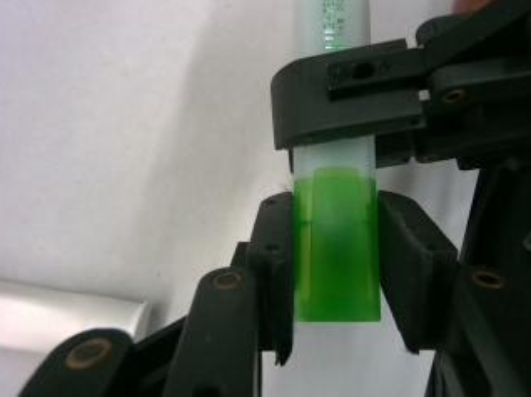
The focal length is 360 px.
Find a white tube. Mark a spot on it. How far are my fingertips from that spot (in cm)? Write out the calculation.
Where the fingertips would meet: pixel (338, 217), depth ≈ 11.2 cm
White tube: pixel (9, 316), depth ≈ 12.8 cm
Forward = object depth − fingertip depth = 12.8 − 11.2 = 1.6 cm
Right of the fingertips ≈ -11.6 cm
Down from the fingertips ≈ 3.6 cm
Straight-line distance = √(forward² + right² + down²) = √(1.6² + (-11.6)² + 3.6²) = 12.3 cm
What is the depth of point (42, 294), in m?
0.138
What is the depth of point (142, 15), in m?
0.167
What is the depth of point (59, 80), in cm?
15.7
